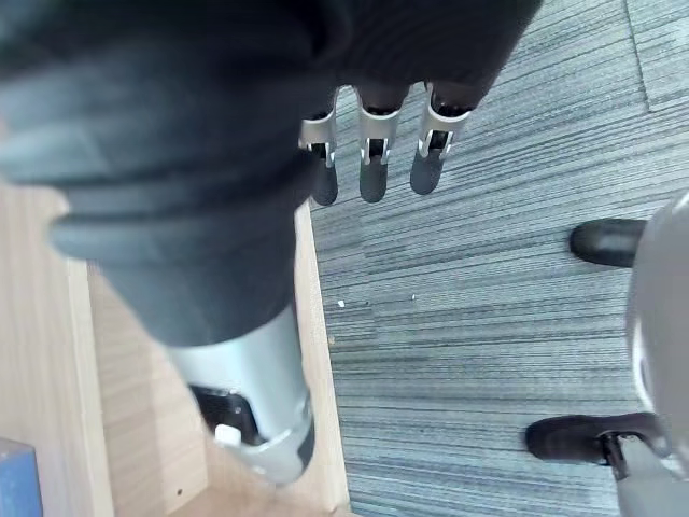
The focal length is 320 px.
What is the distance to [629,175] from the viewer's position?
0.471 metres

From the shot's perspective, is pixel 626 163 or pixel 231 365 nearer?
pixel 231 365

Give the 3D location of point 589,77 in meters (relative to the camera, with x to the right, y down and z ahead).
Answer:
(0.384, -0.293, 0.489)

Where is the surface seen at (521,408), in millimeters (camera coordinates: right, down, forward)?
(312, 229, 545)

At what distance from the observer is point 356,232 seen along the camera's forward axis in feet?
2.231

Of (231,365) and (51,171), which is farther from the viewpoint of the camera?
(231,365)

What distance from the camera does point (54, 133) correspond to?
4.1 cm

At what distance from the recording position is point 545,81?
515 mm

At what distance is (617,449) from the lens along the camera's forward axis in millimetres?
454

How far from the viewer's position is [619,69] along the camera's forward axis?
47.2 centimetres

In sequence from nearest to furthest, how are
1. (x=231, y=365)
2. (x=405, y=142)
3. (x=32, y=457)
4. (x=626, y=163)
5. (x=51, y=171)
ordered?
(x=51, y=171), (x=231, y=365), (x=32, y=457), (x=626, y=163), (x=405, y=142)

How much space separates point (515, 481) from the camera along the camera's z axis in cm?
55.3

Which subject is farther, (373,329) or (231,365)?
(373,329)

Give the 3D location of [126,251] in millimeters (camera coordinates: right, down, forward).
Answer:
(-31, -3, 49)

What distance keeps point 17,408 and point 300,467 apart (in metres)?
0.484

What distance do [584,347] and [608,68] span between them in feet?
1.375

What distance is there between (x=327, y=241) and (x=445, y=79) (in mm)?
639

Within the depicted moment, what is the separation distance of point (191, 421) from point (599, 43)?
3.488ft

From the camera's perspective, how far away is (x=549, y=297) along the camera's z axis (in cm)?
52.3

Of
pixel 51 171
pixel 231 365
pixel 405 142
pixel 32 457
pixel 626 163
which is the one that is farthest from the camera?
pixel 405 142

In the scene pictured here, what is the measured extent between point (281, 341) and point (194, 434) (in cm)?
87.1

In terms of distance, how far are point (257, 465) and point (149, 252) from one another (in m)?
0.077

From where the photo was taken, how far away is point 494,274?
55.9cm
